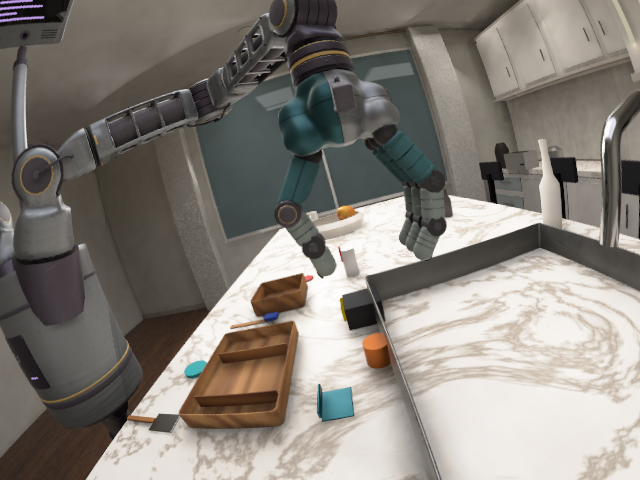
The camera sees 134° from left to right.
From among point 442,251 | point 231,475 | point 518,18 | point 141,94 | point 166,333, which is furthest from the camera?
point 166,333

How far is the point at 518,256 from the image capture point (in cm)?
58.0

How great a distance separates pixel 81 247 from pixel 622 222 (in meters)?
2.905

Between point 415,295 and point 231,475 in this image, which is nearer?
point 231,475

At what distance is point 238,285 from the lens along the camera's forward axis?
3.378 feet

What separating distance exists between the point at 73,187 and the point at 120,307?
193.8 centimetres

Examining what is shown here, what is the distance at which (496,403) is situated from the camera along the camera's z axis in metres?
0.245

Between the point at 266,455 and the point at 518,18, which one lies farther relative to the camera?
the point at 518,18

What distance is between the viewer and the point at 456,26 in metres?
2.683

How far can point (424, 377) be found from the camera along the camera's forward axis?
1.118ft

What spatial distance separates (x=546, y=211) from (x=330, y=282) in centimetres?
71.9

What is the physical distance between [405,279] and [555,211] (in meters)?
0.549

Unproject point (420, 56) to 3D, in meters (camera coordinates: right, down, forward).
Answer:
(1.243, -2.270, 2.709)

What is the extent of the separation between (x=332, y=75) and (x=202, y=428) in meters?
0.525

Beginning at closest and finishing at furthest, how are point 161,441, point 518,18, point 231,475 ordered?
point 231,475, point 161,441, point 518,18

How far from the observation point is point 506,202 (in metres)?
2.783

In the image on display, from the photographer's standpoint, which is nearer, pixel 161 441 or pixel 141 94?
pixel 161 441

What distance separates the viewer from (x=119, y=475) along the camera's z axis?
219mm

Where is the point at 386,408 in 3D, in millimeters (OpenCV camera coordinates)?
(88, 222, 308)

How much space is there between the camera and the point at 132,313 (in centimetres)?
355.3

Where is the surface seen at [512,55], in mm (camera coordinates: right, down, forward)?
(2222, -2130, 2101)

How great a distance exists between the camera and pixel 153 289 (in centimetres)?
366.4

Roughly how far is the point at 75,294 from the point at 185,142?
319.4 centimetres
